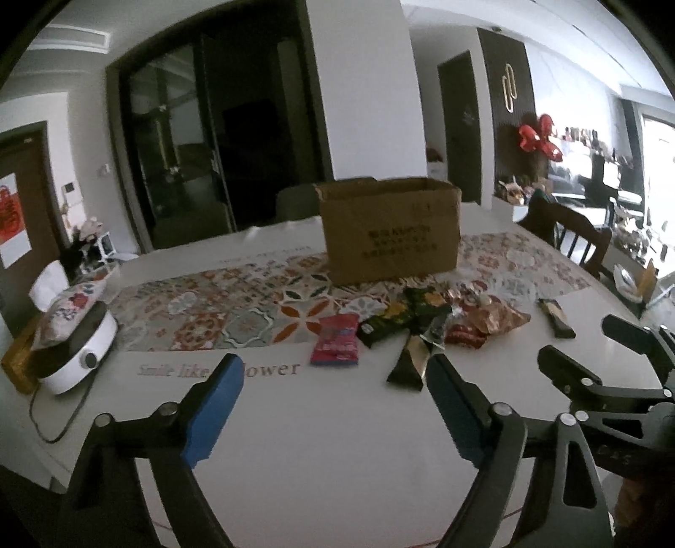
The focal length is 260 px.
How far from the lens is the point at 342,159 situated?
4.671ft

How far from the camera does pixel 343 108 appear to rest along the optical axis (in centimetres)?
125.4

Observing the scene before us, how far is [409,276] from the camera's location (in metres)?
0.446

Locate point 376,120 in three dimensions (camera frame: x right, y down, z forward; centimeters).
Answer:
(24.8, -98.5, 130.2)

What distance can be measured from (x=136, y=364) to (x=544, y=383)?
588mm

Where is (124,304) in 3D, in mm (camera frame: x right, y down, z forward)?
(-556, 47, 522)

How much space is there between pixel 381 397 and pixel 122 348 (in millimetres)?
473

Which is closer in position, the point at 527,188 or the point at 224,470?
the point at 224,470

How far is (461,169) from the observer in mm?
2863

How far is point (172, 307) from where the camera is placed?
47.1 centimetres

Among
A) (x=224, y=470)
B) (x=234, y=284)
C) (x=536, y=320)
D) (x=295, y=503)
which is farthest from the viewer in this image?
(x=234, y=284)

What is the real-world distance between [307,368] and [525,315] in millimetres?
289

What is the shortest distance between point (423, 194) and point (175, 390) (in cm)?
45.7

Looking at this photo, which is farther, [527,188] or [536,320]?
[527,188]

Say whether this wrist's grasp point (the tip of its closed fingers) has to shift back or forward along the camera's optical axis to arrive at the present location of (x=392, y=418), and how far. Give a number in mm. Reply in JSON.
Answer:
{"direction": "forward", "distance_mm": 97}

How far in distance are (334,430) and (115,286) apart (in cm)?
75.9

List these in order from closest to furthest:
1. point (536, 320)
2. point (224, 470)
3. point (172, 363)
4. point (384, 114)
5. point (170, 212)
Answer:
1. point (224, 470)
2. point (536, 320)
3. point (172, 363)
4. point (384, 114)
5. point (170, 212)

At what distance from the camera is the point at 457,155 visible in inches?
112.25

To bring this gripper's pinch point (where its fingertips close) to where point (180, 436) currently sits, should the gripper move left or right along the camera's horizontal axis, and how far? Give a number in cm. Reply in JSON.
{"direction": "left", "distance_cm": 4.6}

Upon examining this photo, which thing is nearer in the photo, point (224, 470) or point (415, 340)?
point (224, 470)

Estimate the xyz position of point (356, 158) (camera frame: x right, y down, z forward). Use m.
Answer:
(0.132, -0.769, 1.420)

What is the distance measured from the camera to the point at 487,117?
1913mm

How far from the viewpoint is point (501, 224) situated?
623 mm

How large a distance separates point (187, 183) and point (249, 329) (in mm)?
1677

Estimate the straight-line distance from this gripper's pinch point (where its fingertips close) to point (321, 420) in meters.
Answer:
0.147

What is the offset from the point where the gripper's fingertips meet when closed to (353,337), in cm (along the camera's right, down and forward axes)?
(2.4, 2.8, 18.6)

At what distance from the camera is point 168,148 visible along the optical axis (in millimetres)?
1373
